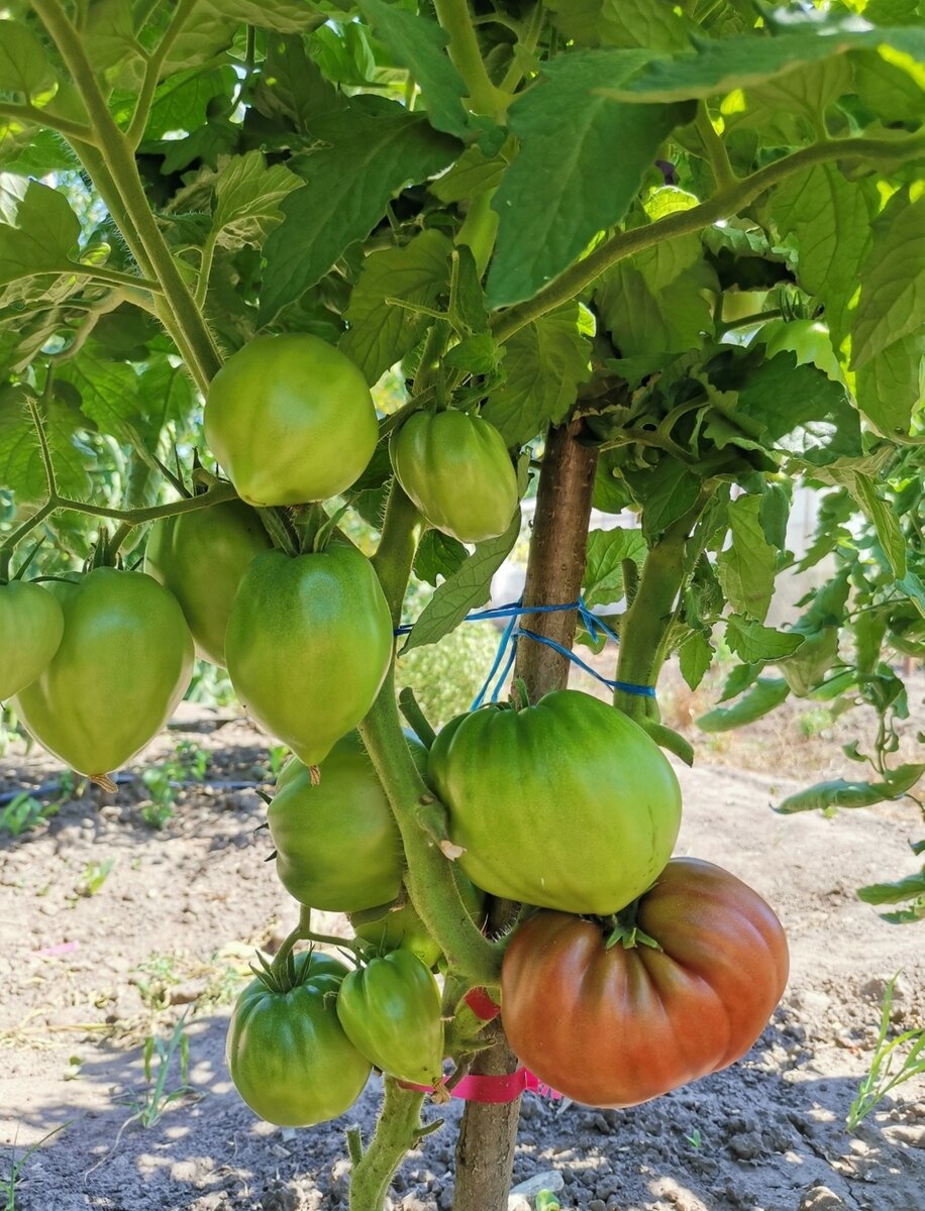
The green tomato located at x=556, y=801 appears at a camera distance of fifty-two centimetres.
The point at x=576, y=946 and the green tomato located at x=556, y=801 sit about six centimetres from each other.
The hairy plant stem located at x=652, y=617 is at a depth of sixty-three centimetres.
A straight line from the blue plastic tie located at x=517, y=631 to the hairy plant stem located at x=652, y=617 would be seven centimetres long.
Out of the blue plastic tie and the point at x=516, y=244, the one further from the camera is the blue plastic tie.
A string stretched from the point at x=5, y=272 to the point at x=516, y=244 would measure twenty-one centimetres.
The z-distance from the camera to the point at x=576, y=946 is fifty-five centimetres.
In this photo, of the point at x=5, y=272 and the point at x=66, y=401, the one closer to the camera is the point at x=5, y=272.
